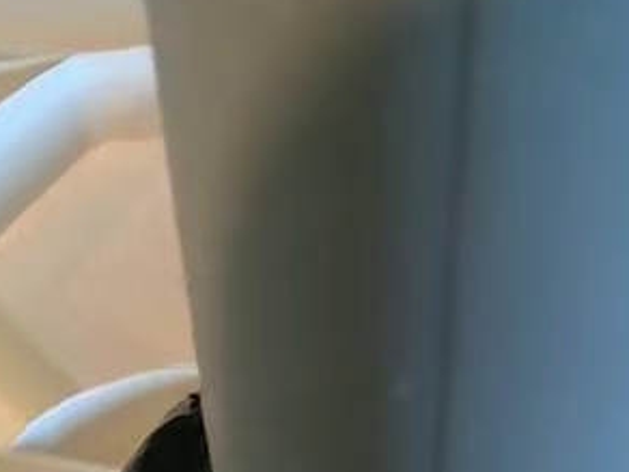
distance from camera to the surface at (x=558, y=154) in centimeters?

4.5

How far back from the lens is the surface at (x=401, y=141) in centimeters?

4.7

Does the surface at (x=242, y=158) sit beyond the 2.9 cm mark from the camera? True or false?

true

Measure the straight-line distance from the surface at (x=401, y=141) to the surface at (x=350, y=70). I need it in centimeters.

0.5

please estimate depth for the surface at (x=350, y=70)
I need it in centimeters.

4.6

